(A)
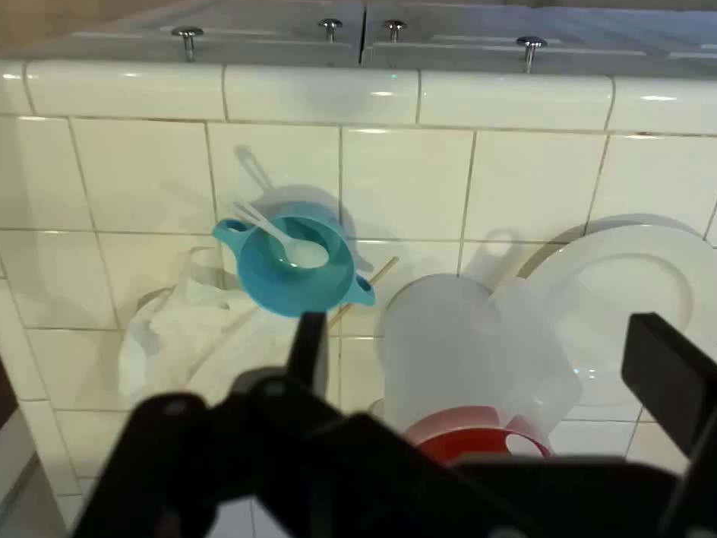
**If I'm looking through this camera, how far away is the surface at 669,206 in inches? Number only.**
19.4

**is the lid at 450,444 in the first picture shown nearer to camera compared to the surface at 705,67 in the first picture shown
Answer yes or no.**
Yes

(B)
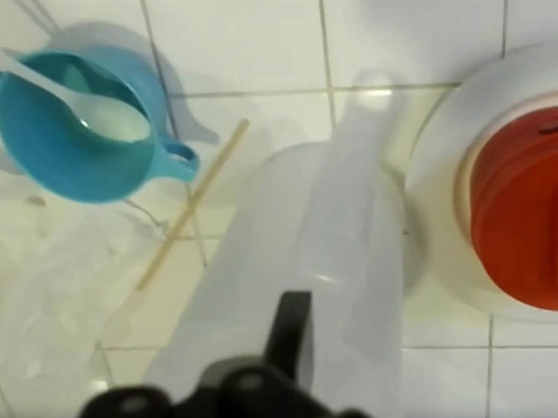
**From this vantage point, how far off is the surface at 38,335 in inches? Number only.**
22.0

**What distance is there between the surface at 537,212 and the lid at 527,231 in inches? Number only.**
0.5

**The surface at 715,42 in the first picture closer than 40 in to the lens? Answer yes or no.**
Yes

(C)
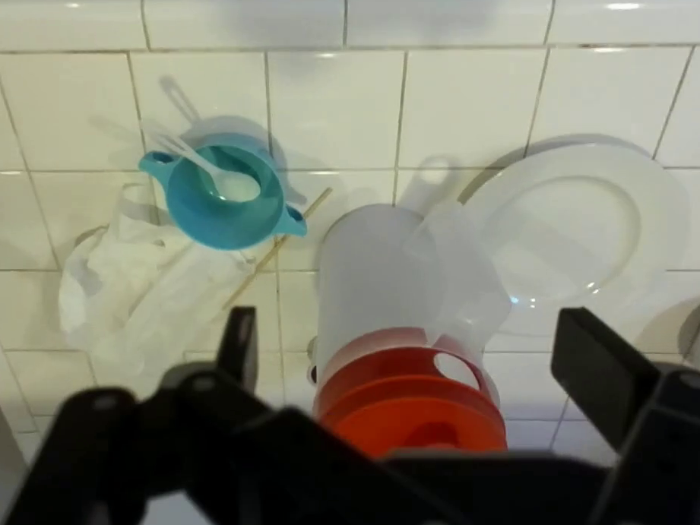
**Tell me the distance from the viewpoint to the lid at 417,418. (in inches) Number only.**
13.1

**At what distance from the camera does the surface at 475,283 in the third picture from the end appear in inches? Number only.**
21.1

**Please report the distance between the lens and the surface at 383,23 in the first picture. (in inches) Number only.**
21.1

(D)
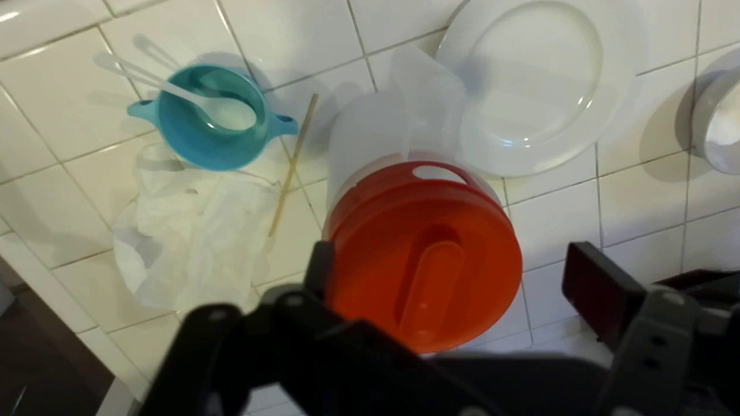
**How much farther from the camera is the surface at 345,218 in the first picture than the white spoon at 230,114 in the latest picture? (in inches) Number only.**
3.3

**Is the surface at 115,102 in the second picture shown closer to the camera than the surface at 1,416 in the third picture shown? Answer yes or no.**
Yes

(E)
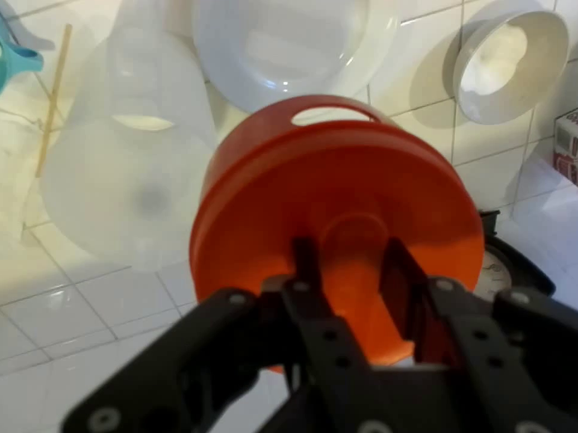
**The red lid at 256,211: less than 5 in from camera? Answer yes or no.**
No

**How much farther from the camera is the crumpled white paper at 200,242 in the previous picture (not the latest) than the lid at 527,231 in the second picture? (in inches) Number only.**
4.3

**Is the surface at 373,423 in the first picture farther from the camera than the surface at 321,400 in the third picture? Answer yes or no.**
No

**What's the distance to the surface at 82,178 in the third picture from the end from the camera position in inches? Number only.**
19.6

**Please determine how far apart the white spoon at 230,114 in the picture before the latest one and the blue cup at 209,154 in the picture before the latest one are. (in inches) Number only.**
1.8

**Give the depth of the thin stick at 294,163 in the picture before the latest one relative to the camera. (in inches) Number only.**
18.7

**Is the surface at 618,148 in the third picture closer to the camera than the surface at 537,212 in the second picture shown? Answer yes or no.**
No

